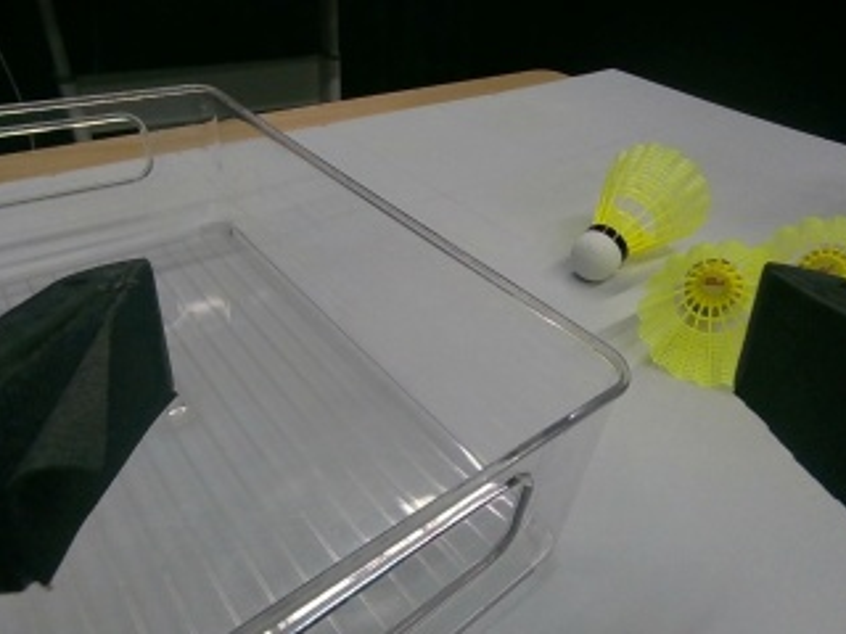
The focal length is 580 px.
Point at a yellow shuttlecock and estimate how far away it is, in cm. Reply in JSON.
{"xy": [654, 204], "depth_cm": 31.3}
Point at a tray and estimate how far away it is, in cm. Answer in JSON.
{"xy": [337, 495], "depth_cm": 19.1}
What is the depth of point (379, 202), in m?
0.195
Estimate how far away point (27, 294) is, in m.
0.264
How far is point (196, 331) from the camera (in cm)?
25.2
